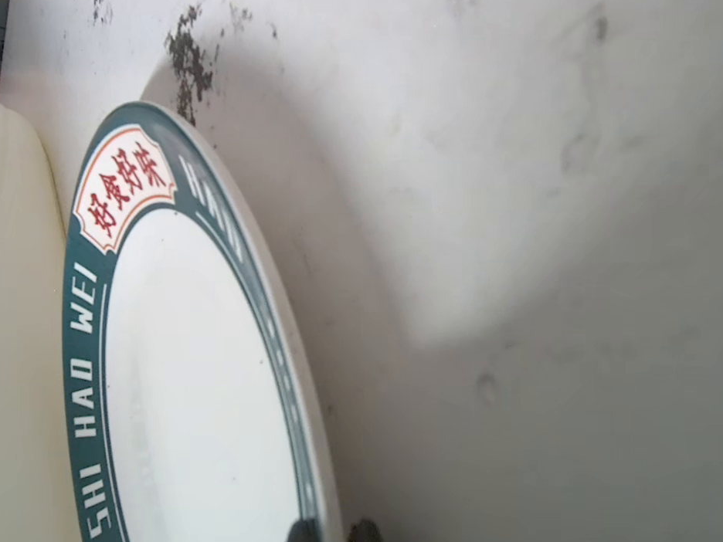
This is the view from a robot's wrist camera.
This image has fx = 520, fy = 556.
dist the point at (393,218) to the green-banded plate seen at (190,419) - 9.7 cm.
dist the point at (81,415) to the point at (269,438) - 13.0 cm.
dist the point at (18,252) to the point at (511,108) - 25.3 cm.
